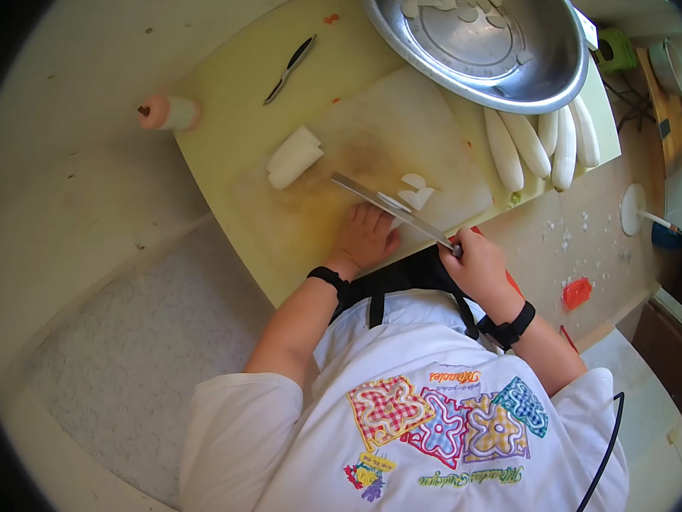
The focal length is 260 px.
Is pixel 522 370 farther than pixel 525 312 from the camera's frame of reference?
No

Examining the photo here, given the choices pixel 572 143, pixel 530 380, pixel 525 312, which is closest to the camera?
pixel 530 380

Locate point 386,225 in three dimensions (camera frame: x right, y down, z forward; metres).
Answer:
(0.074, -0.051, 0.422)

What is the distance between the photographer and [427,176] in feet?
1.417

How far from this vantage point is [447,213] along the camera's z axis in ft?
1.483

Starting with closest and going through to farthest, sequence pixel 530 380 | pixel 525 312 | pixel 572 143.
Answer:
pixel 530 380, pixel 525 312, pixel 572 143

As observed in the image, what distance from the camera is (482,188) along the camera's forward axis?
1.401 feet

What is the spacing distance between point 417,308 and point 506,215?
108.9cm

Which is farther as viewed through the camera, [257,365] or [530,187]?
[530,187]

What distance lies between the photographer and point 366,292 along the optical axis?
50.9 centimetres

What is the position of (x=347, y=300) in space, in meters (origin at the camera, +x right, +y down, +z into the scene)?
(0.013, 0.089, 0.526)

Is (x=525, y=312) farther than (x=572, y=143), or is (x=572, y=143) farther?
(x=572, y=143)

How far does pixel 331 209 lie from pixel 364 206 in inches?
2.76

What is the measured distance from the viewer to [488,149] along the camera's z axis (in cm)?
39.8

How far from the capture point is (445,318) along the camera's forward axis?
37.6cm

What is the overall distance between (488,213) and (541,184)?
0.495 feet

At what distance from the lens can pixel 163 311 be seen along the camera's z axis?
60.6 centimetres

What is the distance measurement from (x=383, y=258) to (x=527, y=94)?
41.5 cm

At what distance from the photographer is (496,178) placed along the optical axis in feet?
1.376

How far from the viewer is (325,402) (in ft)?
0.718

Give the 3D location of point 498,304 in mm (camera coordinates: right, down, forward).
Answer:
(224, 69, 320)

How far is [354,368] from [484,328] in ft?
0.842

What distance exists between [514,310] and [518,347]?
60 mm
